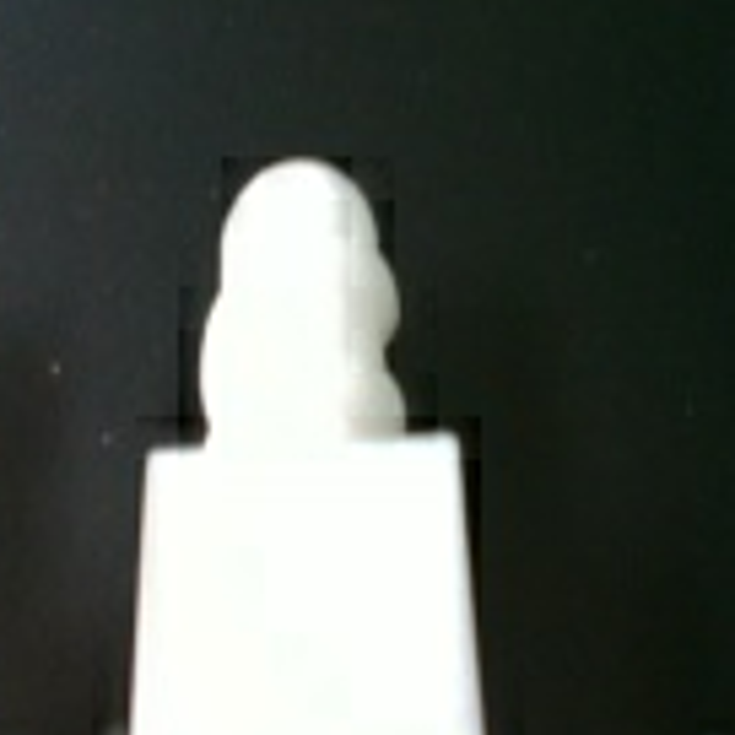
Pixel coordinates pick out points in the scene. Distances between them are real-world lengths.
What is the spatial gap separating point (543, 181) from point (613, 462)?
3.0 cm

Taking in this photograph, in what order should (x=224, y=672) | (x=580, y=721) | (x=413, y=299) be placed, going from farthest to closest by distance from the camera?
1. (x=413, y=299)
2. (x=580, y=721)
3. (x=224, y=672)

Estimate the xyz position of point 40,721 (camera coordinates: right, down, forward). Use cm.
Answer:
(-4.0, 2.4, 10.4)

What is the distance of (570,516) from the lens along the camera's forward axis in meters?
0.117

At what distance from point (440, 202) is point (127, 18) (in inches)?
2.20

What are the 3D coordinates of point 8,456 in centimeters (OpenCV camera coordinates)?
(-4.9, 0.7, 11.6)

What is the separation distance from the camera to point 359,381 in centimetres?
9.5

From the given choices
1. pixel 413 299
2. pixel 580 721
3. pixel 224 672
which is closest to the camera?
pixel 224 672

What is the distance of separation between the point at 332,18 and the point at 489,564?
62 mm

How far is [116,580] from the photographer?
0.111 m

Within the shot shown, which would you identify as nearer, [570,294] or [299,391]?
[299,391]

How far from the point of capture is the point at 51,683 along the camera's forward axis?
0.106 m

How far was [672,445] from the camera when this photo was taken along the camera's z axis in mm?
121

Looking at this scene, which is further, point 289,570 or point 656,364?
point 656,364

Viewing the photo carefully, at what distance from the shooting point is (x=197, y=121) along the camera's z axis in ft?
0.449

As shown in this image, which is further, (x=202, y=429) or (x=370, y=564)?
(x=202, y=429)

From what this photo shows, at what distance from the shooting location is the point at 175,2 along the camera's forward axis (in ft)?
0.477

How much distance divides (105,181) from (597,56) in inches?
3.24

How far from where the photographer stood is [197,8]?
14.5 centimetres

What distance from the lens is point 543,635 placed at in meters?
0.111

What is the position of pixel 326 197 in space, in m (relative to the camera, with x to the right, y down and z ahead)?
(-0.005, -0.012, 0.103)

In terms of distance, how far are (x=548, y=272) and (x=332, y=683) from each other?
0.067 meters

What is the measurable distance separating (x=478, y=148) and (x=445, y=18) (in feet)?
0.057
